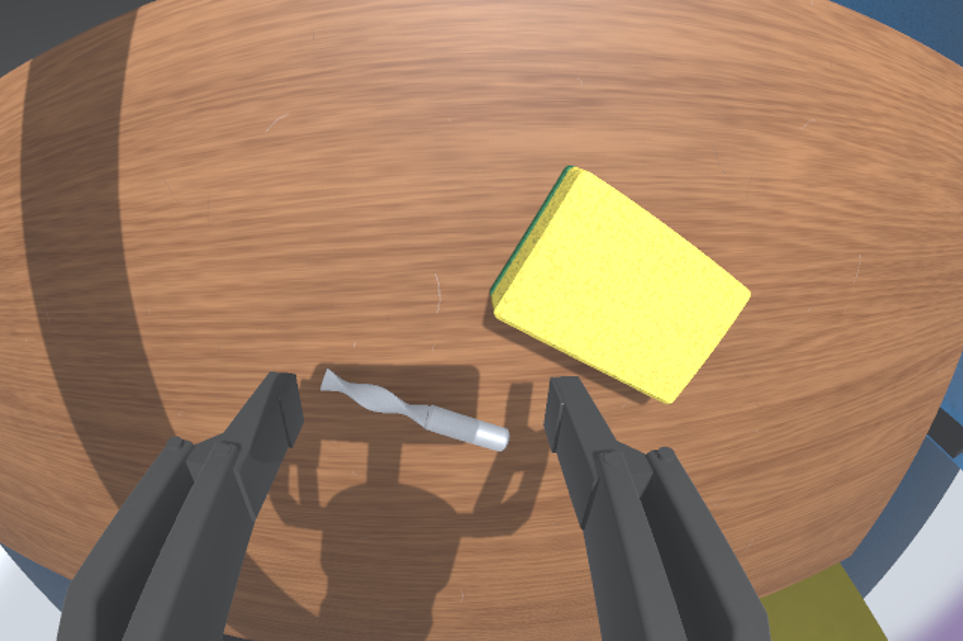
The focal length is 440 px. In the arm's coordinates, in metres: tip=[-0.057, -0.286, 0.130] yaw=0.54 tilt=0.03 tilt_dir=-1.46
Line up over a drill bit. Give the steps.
Drill bit: pixel (422, 414)
Going straight down, the gripper lands at: (428, 334)
Gap right in the picture ~ -0.003 m
Gap up in the picture ~ -0.037 m
Picture right, in the arm's axes = (cos(yaw), sin(yaw)) = (cos(0.54), sin(0.54)) = (0.858, 0.514)
Picture up, in the arm's axes = (-sin(yaw), cos(yaw)) = (-0.514, 0.858)
Move = gap right * picture right + gap up * picture up = -0.003 * (0.858, 0.514) + (-0.037) * (-0.514, 0.858) = (0.016, -0.033) m
Target = tip + move = (-0.057, -0.286) + (0.016, -0.033) = (-0.041, -0.319) m
Distance to move = sqrt(0.016**2 + (-0.033)**2) = 0.037 m
Lined up already (within 0.02 m)? 0.037 >= 0.02, so no
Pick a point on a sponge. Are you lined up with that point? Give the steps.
Sponge: pixel (616, 288)
Going straight down, the gripper lands at: (428, 334)
Gap right in the picture ~ 0.070 m
Gap up in the picture ~ 0.031 m
Picture right, in the arm's axes = (cos(yaw), sin(yaw)) = (cos(0.54), sin(0.54)) = (0.858, 0.514)
Picture up, in the arm's axes = (-sin(yaw), cos(yaw)) = (-0.514, 0.858)
Move = gap right * picture right + gap up * picture up = 0.070 * (0.858, 0.514) + 0.031 * (-0.514, 0.858) = (0.044, 0.063) m
Target = tip + move = (-0.057, -0.286) + (0.044, 0.063) = (-0.013, -0.223) m
Distance to move = sqrt(0.044**2 + 0.063**2) = 0.077 m
Lined up (within 0.02 m)? 0.077 >= 0.02, so no
